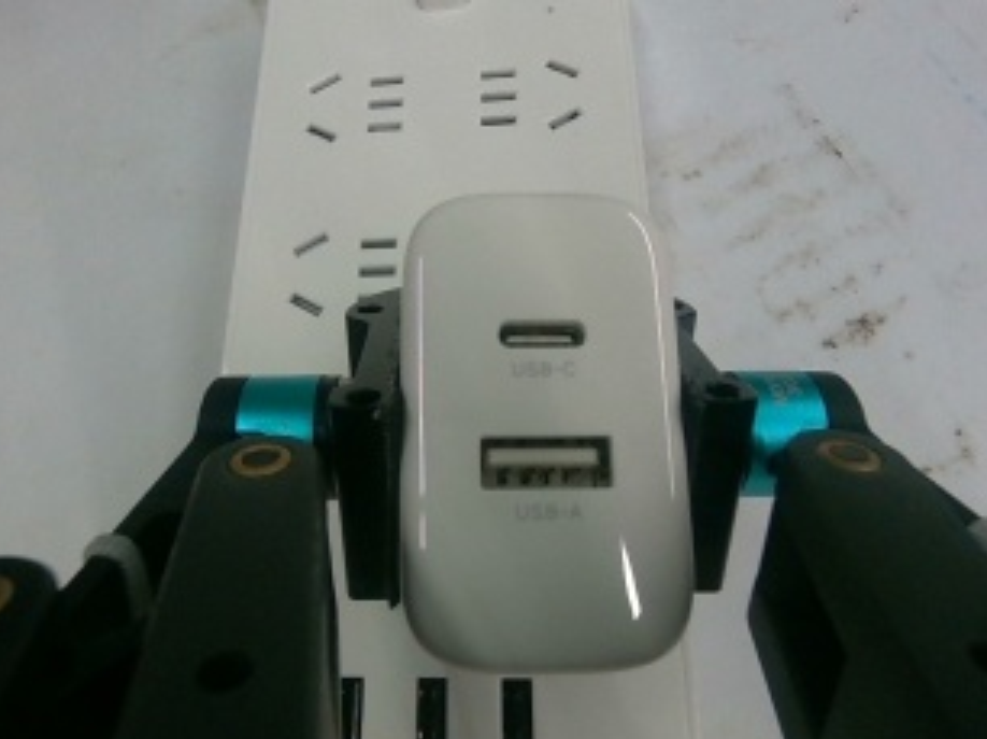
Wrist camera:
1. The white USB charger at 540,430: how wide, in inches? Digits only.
1.3
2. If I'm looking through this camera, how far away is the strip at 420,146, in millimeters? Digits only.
153
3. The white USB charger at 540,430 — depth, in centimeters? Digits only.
8.7
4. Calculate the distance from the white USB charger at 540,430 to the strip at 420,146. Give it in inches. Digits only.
3.5
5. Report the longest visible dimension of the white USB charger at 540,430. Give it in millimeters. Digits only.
62
